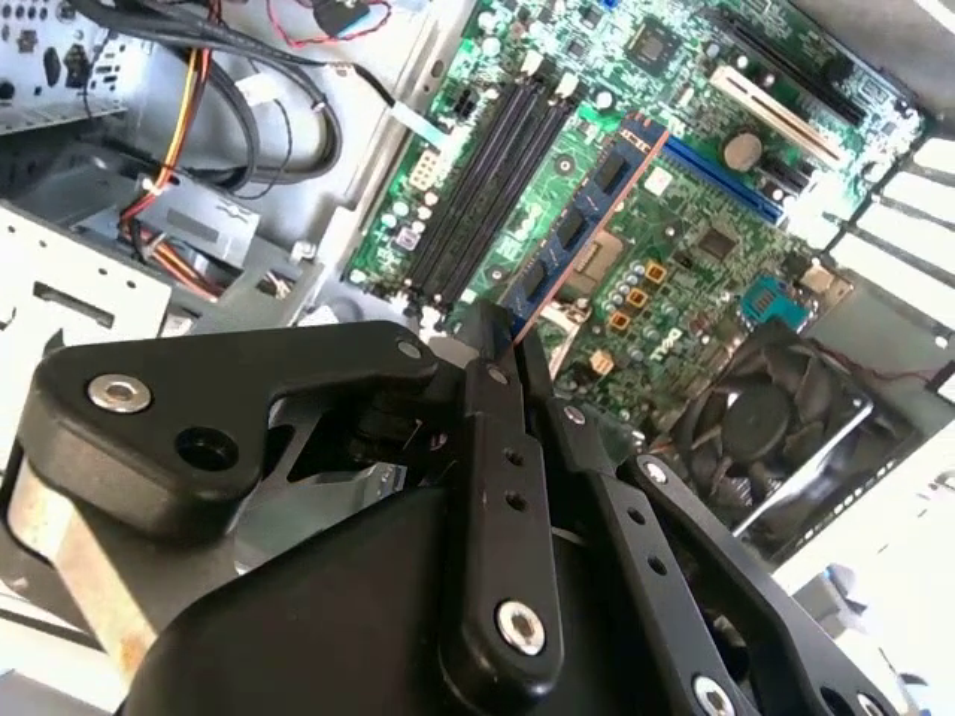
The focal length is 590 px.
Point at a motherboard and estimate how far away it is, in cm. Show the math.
Location: (724, 145)
Endpoints: (442, 86), (848, 287)
Size in pixels = sqrt((848 - 442)^2 + (287 - 86)^2) = 453 px
Real size ≈ 25.1 cm
Depth = focal length * real size / size in pixels = 590 * 25.1 / 453 = 32.7 cm
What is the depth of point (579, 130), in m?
0.319
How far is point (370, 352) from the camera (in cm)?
10.3
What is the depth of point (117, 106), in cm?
31.2
